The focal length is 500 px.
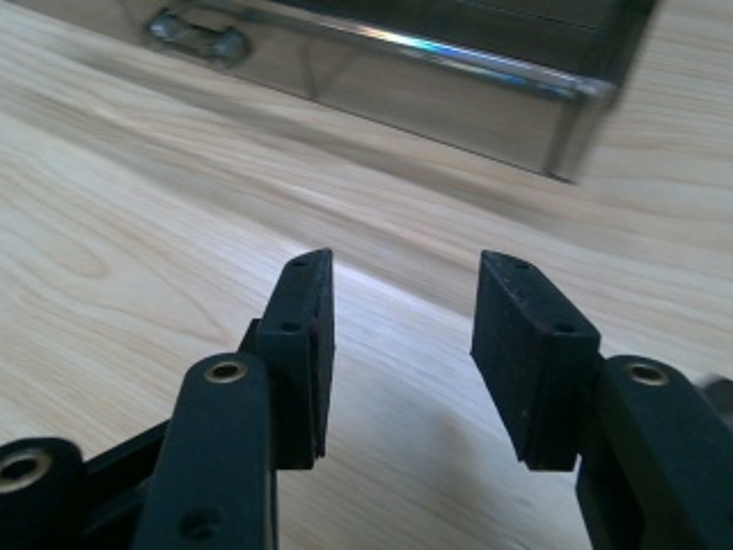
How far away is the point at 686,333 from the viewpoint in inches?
5.30

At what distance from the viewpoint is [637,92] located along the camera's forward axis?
0.193 m

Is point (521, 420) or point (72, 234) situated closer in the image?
point (521, 420)

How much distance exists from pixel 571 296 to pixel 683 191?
2.42 inches

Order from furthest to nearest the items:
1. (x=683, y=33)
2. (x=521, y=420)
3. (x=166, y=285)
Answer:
(x=683, y=33)
(x=166, y=285)
(x=521, y=420)

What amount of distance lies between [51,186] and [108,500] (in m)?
0.154

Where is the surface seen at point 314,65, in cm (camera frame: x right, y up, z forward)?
(-2.2, 9.1, 21.5)

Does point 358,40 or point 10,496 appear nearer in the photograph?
point 10,496

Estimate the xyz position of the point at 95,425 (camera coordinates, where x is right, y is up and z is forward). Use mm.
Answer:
(-69, -38, 126)

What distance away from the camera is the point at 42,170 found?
0.599 ft

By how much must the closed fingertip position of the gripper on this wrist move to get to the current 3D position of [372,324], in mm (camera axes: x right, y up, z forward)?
(-7, -7, 27)

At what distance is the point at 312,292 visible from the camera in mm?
83

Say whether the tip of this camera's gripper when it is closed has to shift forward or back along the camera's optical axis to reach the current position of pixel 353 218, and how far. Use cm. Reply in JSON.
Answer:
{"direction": "forward", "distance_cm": 5.0}

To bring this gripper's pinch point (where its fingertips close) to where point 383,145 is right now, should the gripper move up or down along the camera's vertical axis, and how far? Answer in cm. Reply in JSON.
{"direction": "up", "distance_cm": 5.4}

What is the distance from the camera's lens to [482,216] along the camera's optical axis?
6.36 inches

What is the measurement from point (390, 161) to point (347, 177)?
0.017 metres

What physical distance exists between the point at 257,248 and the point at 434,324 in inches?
2.37

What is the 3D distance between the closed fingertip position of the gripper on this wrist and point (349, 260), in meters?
0.045

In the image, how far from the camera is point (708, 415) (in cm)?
6.1

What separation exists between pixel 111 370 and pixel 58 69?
6.44 inches

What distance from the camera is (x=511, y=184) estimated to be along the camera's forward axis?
0.169 meters

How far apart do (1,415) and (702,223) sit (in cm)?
20.9

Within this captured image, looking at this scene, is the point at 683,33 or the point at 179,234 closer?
the point at 179,234

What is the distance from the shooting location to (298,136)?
0.188 m

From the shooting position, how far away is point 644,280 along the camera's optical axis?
145mm

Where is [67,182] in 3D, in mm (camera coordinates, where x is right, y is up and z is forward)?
(-108, 34, 179)

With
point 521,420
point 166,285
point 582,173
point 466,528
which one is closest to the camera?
point 521,420
